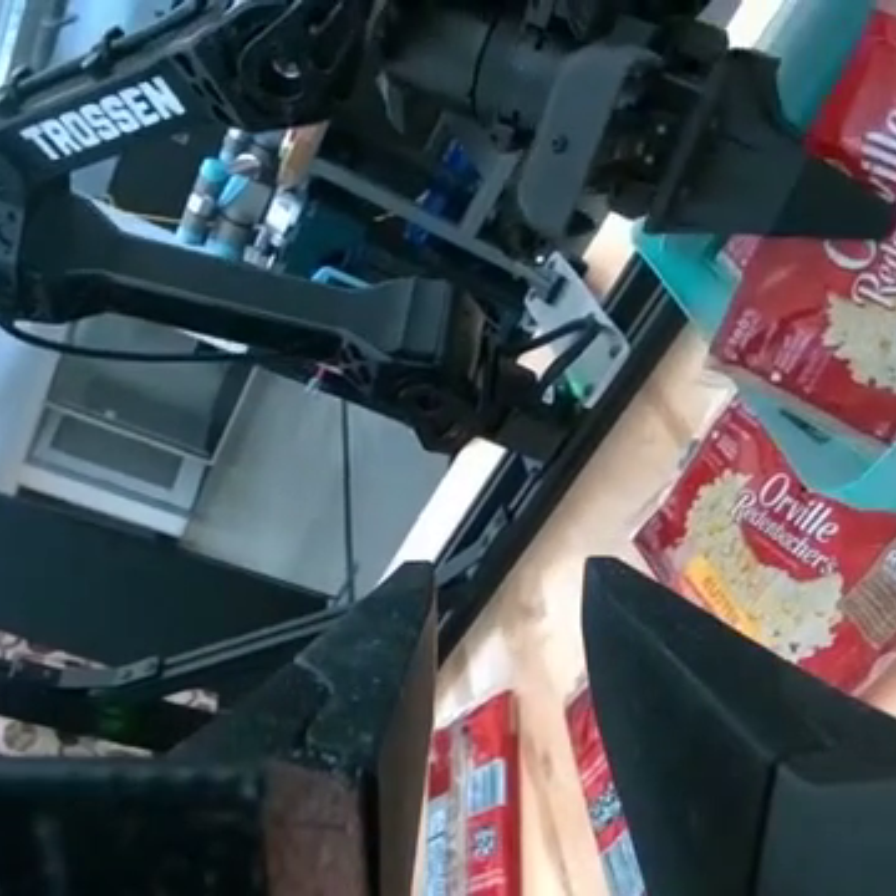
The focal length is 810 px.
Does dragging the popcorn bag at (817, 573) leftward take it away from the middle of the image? no
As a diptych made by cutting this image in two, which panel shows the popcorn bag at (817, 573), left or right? right
